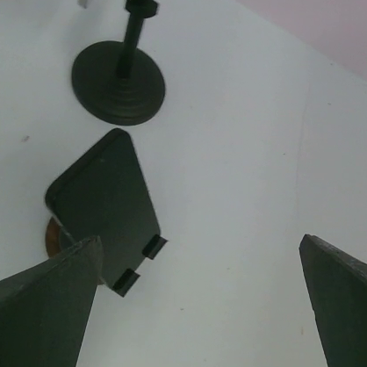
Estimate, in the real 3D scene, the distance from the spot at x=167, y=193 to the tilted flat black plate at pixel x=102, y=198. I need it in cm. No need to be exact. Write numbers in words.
Sixteen centimetres
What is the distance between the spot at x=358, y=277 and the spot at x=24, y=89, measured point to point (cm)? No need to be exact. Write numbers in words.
Thirty-nine centimetres
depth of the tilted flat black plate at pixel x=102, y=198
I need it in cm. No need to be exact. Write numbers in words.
Twenty-four centimetres
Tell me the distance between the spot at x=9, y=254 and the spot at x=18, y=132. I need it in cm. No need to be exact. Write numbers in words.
Thirteen centimetres
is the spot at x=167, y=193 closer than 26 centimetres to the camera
No
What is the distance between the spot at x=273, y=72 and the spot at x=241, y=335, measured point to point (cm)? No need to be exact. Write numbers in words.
Thirty-nine centimetres
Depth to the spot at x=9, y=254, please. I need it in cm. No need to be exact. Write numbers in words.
Thirty-two centimetres
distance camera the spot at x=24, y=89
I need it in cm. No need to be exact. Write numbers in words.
Thirty-nine centimetres
